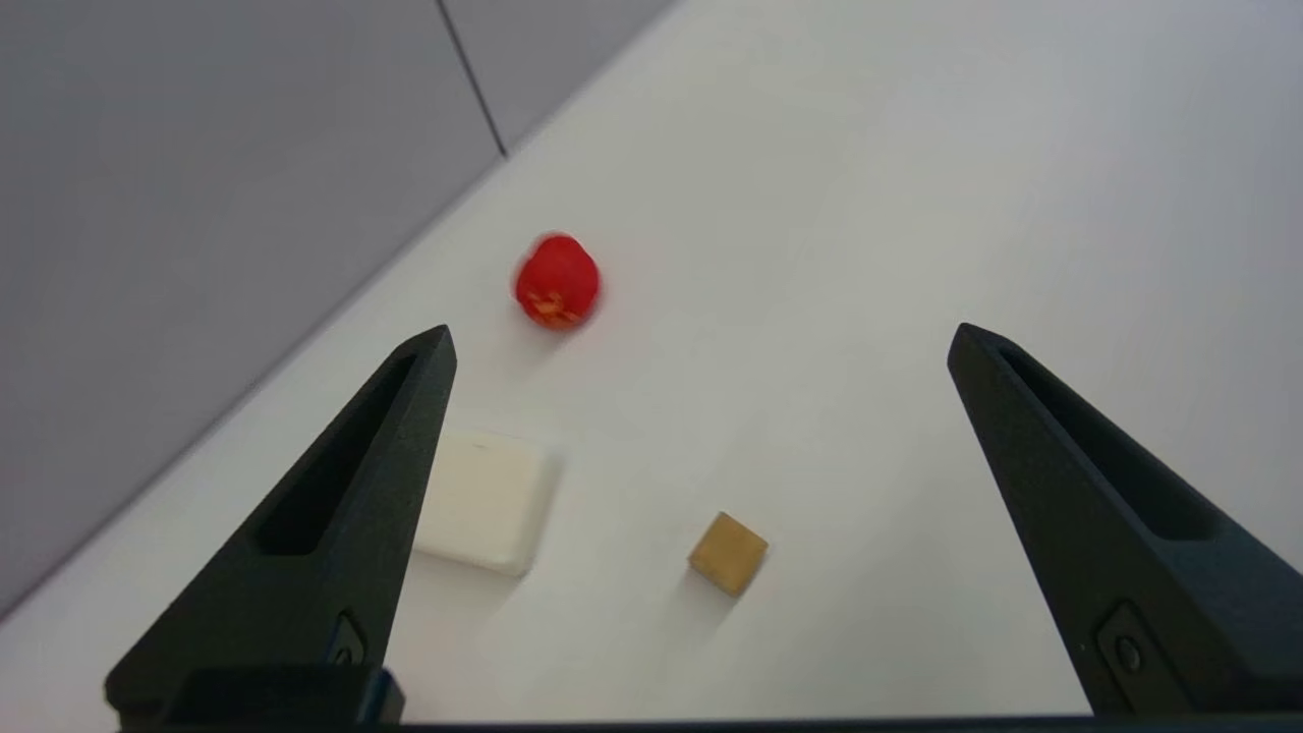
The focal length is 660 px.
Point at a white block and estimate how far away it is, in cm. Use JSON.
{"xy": [495, 474], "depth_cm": 32.2}
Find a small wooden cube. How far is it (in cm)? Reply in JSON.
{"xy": [726, 558], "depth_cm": 30.5}
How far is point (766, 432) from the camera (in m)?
0.34
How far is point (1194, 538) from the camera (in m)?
0.07
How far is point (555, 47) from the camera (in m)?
0.39
